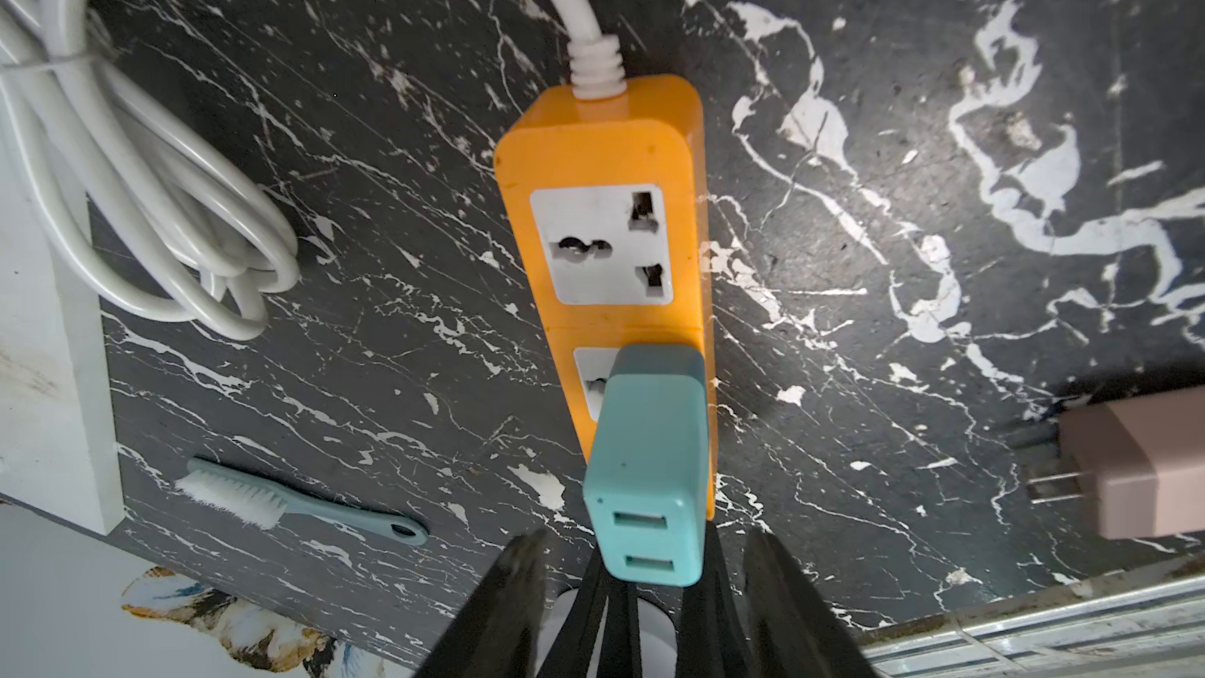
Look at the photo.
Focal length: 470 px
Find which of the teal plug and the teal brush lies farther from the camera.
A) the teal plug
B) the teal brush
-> B
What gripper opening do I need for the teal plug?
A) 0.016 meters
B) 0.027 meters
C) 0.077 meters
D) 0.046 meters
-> B
